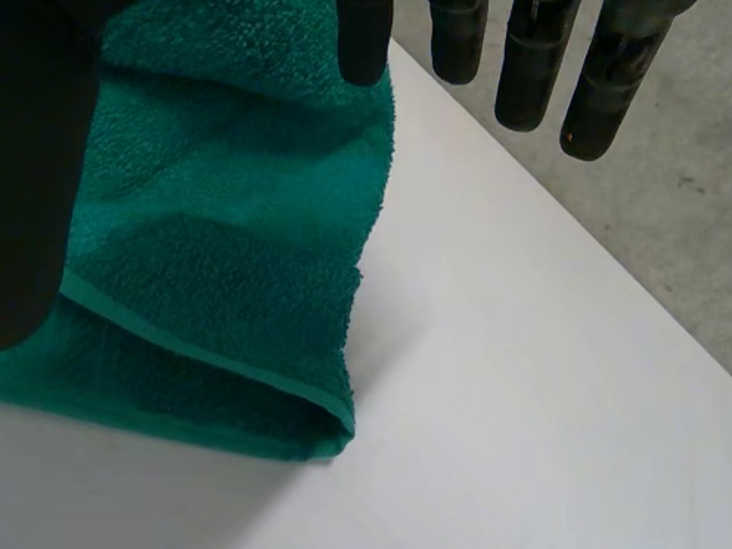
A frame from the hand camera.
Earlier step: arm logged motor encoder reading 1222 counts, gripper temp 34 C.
Compare the depth of pixel (x=14, y=415) and the grey floor located at (x=731, y=160). Which is farther? Tell me briefly.
The grey floor located at (x=731, y=160).

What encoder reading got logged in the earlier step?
1222 counts

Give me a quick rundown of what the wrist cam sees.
A green terry towel is lying folded on a plain white surface, with its hemmed edge toward the bottom of the view. Black gripper fingers reach in from the top and left edges. A grey, speckled floor shows past the edge of the surface at the upper right.

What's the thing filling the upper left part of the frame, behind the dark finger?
It's a green terry cloth towel.

Measure the straight-line distance from the grey floor located at (x=731, y=160) to pixel (x=202, y=548). Tell me briefly.
63.4 cm

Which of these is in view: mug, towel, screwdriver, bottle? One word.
Towel

